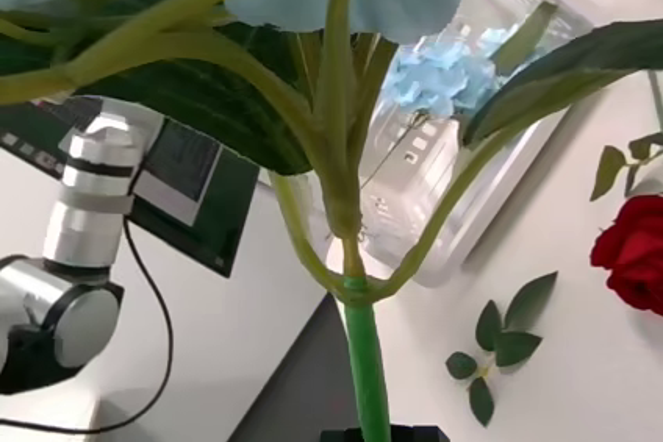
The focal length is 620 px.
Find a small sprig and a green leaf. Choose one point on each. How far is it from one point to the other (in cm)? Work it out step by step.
Small sprig: at (507, 342), depth ≈ 59.8 cm
Green leaf: at (527, 303), depth ≈ 60.4 cm
Offset across the image ≈ 4.2 cm
Depth offset = 60.4 − 59.8 = 0.6 cm
Total distance = √(offset across the image² + depth offset²) = √(4.2² + 0.6²) = 4.2 cm
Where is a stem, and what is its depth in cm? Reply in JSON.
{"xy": [657, 96], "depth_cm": 58.8}
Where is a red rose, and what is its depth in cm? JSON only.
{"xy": [660, 255], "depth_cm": 42.6}
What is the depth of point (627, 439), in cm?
44.7
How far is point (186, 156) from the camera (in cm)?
157.0
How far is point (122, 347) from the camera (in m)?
2.741
